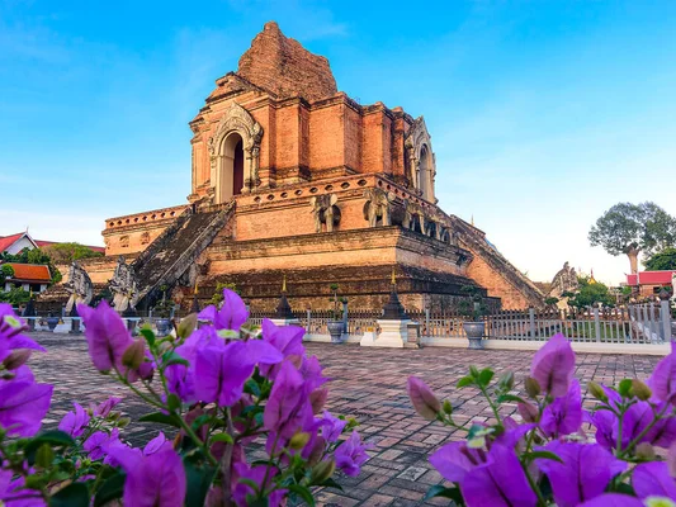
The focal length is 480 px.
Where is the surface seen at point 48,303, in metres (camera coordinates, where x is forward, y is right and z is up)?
(20.78, -12.72, -2.20)

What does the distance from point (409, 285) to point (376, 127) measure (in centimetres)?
1186

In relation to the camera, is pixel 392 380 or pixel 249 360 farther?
pixel 392 380

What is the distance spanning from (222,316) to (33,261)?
49.9 metres

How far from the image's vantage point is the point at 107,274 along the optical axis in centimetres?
2306

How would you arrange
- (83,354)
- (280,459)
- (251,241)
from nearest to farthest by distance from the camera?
(280,459) → (83,354) → (251,241)

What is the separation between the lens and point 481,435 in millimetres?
782

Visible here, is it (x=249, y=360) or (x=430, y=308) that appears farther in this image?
(x=430, y=308)

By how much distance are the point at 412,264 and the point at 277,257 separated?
5.40 metres

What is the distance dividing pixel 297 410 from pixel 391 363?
8528 mm

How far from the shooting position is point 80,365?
869 cm

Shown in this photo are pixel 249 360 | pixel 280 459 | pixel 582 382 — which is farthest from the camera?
pixel 582 382

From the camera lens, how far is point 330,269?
17717 mm

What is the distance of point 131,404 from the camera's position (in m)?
5.52

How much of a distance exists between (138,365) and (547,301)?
69.5 feet

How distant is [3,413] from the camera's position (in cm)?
92

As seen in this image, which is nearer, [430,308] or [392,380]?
[392,380]

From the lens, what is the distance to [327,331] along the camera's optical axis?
1483 centimetres

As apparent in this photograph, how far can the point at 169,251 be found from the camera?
68.0 ft

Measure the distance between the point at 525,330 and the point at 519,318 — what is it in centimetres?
35

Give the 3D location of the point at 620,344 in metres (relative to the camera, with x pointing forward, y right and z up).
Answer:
(11.11, 6.46, -2.07)

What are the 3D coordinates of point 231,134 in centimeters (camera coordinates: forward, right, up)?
(2497, -559, 621)

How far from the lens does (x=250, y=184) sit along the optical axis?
23330 mm
